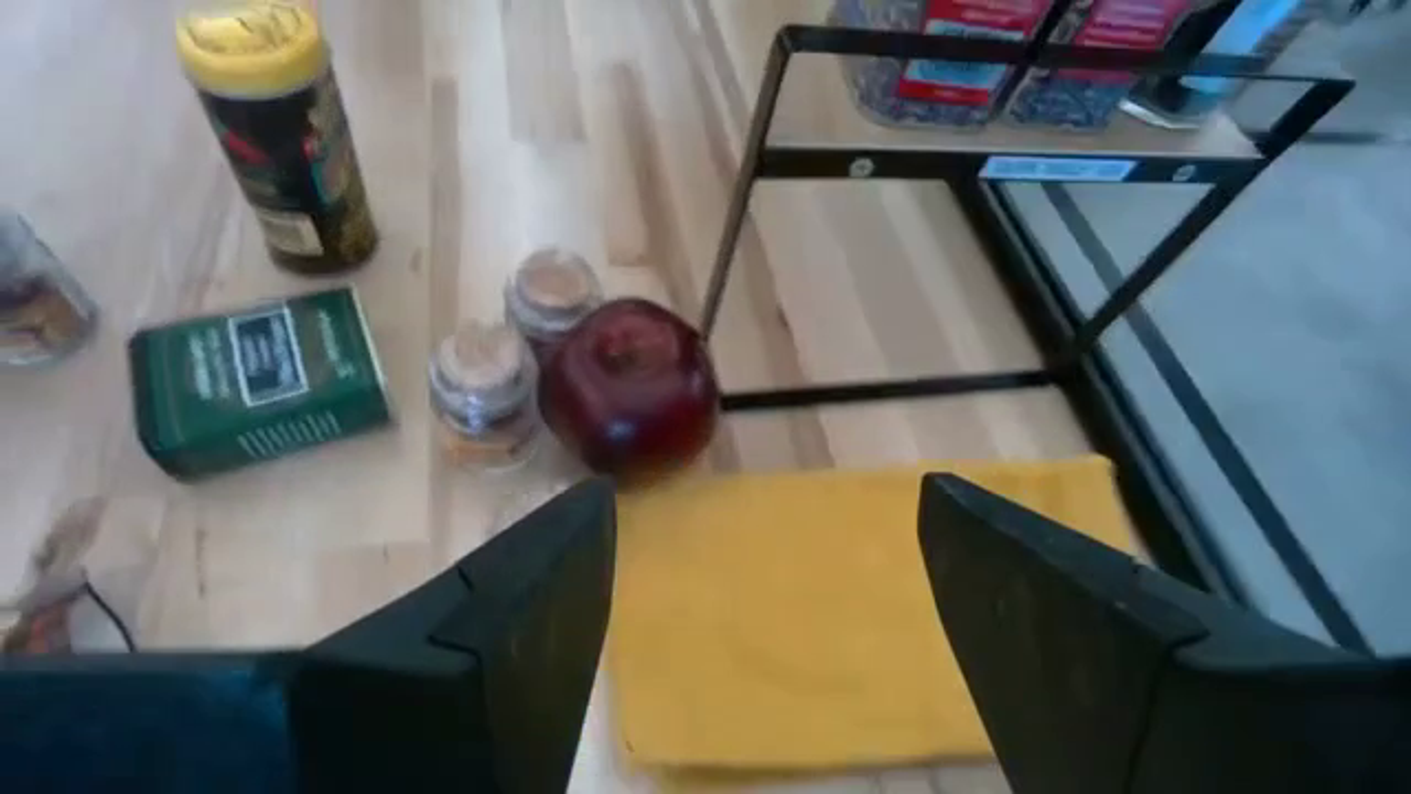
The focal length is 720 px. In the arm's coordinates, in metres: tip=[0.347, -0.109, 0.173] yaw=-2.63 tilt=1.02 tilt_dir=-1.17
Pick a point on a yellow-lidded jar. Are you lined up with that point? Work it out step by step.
Yellow-lidded jar: at (274, 122)
Going straight down, the gripper lands at: (650, 742)
Gap right in the picture ≈ -0.160 m
Gap up in the picture ≈ 0.189 m
Picture right, in the arm's axes = (cos(yaw), sin(yaw)) = (cos(-2.63), sin(-2.63)) = (-0.872, -0.490)
Picture up, in the arm's axes = (-sin(yaw), cos(yaw)) = (0.490, -0.872)
Move = gap right × picture right + gap up × picture up = -0.160 × (-0.872, -0.490) + 0.189 × (0.490, -0.872) = (0.232, -0.086) m
Goal = tip + move = (0.347, -0.109) + (0.232, -0.086) = (0.579, -0.195) m
Length of the move = √(0.232² + (-0.086)²) = 0.247 m
Lined up (within 0.02 m)? 0.247 ≥ 0.02, so no
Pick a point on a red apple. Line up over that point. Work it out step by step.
Red apple: at (633, 387)
Going straight down, the gripper lands at: (650, 742)
Gap right in the picture ≈ -0.018 m
Gap up in the picture ≈ 0.099 m
Picture right, in the arm's axes = (cos(yaw), sin(yaw)) = (cos(-2.63), sin(-2.63)) = (-0.872, -0.490)
Picture up, in the arm's axes = (-sin(yaw), cos(yaw)) = (0.490, -0.872)
Move = gap right × picture right + gap up × picture up = -0.018 × (-0.872, -0.490) + 0.099 × (0.490, -0.872) = (0.064, -0.078) m
Goal = tip + move = (0.347, -0.109) + (0.064, -0.078) = (0.411, -0.187) m
Length of the move = √(0.064² + (-0.078)²) = 0.101 m
Lined up already (within 0.02 m)? 0.101 ≥ 0.02, so no
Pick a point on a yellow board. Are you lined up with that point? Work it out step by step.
Yellow board: at (827, 607)
Going straight down, the gripper lands at: (650, 742)
Gap right in the picture ≈ 0.069 m
Gap up in the picture ≈ 0.051 m
Picture right, in the arm's axes = (cos(yaw), sin(yaw)) = (cos(-2.63), sin(-2.63)) = (-0.872, -0.490)
Picture up, in the arm's axes = (-sin(yaw), cos(yaw)) = (0.490, -0.872)
Move = gap right × picture right + gap up × picture up = 0.069 × (-0.872, -0.490) + 0.051 × (0.490, -0.872) = (-0.035, -0.078) m
Goal = tip + move = (0.347, -0.109) + (-0.035, -0.078) = (0.312, -0.187) m
Length of the move = √((-0.035)² + (-0.078)²) = 0.085 m
Lined up (within 0.02 m)? 0.085 ≥ 0.02, so no
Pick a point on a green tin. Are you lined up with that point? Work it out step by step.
Green tin: at (261, 380)
Going straight down, the gripper lands at: (650, 742)
Gap right in the picture ≈ -0.154 m
Gap up in the picture ≈ 0.112 m
Picture right, in the arm's axes = (cos(yaw), sin(yaw)) = (cos(-2.63), sin(-2.63)) = (-0.872, -0.490)
Picture up, in the arm's axes = (-sin(yaw), cos(yaw)) = (0.490, -0.872)
Move = gap right × picture right + gap up × picture up = -0.154 × (-0.872, -0.490) + 0.112 × (0.490, -0.872) = (0.189, -0.022) m
Goal = tip + move = (0.347, -0.109) + (0.189, -0.022) = (0.536, -0.131) m
Length of the move = √(0.189² + (-0.022)²) = 0.190 m
Lined up (within 0.02 m)? 0.190 ≥ 0.02, so no
